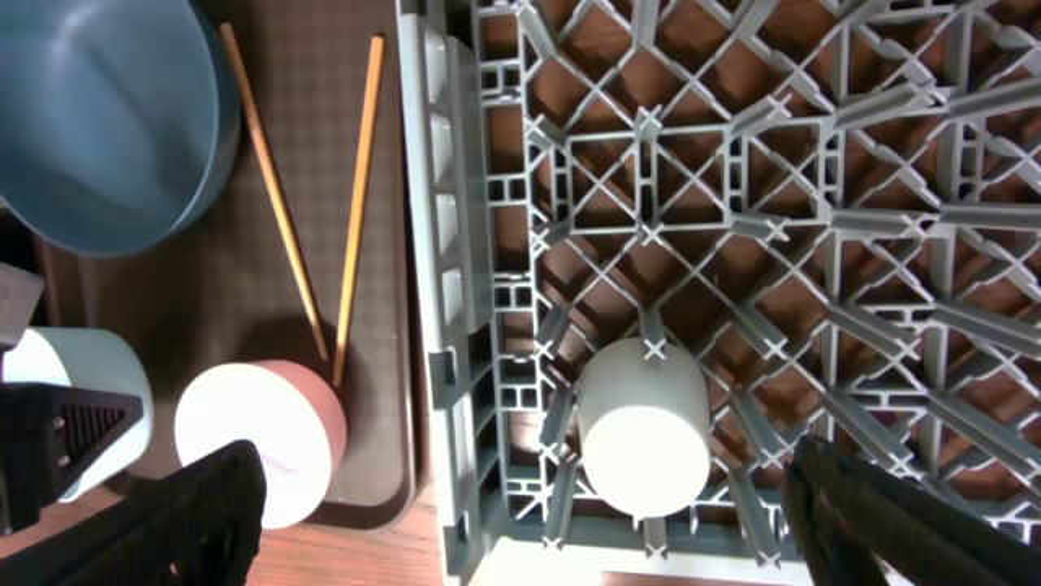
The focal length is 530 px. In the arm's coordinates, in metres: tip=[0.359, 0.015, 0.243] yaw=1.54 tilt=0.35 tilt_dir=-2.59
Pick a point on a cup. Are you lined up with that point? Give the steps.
Cup: pixel (641, 396)
Spot straight below the gripper: (593, 291)
Gap right in the picture: about 0.028 m
Gap up in the picture: about -0.035 m
Picture right, in the arm's axes = (cos(yaw), sin(yaw)) = (cos(1.54), sin(1.54)) = (0.031, 1.000)
Picture up, in the arm's axes = (-sin(yaw), cos(yaw)) = (-1.000, 0.031)
Move = gap right * picture right + gap up * picture up = 0.028 * (0.031, 1.000) + (-0.035) * (-1.000, 0.031) = (0.036, 0.027) m
New position = tip + move = (0.359, 0.015) + (0.036, 0.027) = (0.395, 0.042) m
Length of the move = sqrt(0.036^2 + 0.027^2) = 0.045 m
Lined up (within 0.02 m)? 0.045 >= 0.02, so no
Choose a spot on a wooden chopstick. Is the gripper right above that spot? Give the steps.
Wooden chopstick: pixel (290, 243)
Spot straight below the gripper: (593, 291)
Gap right in the picture: about -0.214 m
Gap up in the picture: about 0.027 m
Picture right, in the arm's axes = (cos(yaw), sin(yaw)) = (cos(1.54), sin(1.54)) = (0.031, 1.000)
Picture up, in the arm's axes = (-sin(yaw), cos(yaw)) = (-1.000, 0.031)
Move = gap right * picture right + gap up * picture up = -0.214 * (0.031, 1.000) + 0.027 * (-1.000, 0.031) = (-0.034, -0.213) m
New position = tip + move = (0.359, 0.015) + (-0.034, -0.213) = (0.325, -0.198) m
Length of the move = sqrt((-0.034)^2 + (-0.213)^2) = 0.216 m
Lined up (within 0.02 m)? 0.216 >= 0.02, so no
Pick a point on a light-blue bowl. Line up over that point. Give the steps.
Light-blue bowl: pixel (121, 111)
Spot straight below the gripper: (593, 291)
Gap right in the picture: about -0.349 m
Gap up in the picture: about 0.123 m
Picture right, in the arm's axes = (cos(yaw), sin(yaw)) = (cos(1.54), sin(1.54)) = (0.031, 1.000)
Picture up, in the arm's axes = (-sin(yaw), cos(yaw)) = (-1.000, 0.031)
Move = gap right * picture right + gap up * picture up = -0.349 * (0.031, 1.000) + 0.123 * (-1.000, 0.031) = (-0.134, -0.345) m
New position = tip + move = (0.359, 0.015) + (-0.134, -0.345) = (0.225, -0.330) m
Length of the move = sqrt((-0.134)^2 + (-0.345)^2) = 0.370 m
Lined up already (within 0.02 m)? 0.370 >= 0.02, so no
